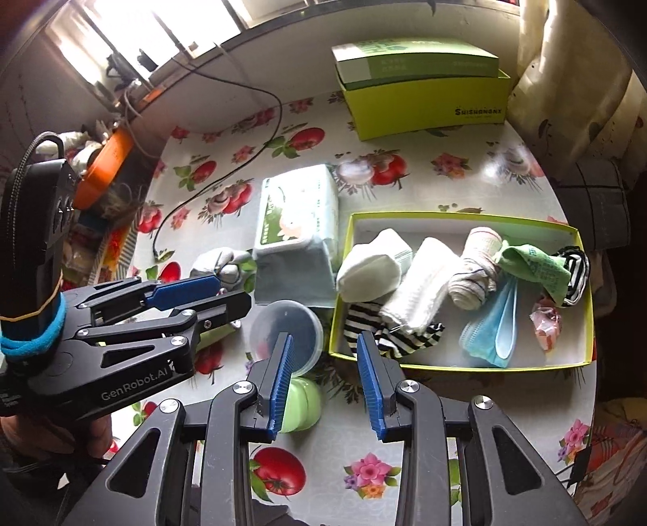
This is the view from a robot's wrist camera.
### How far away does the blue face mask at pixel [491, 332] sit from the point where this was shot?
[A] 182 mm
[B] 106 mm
A

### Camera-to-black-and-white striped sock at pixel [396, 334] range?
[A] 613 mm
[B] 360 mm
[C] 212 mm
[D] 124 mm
C

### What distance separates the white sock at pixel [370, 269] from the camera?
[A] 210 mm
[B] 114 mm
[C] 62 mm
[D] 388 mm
A

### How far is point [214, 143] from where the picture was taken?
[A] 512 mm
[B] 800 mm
A

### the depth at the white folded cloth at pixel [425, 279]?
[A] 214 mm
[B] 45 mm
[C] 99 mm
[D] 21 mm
A

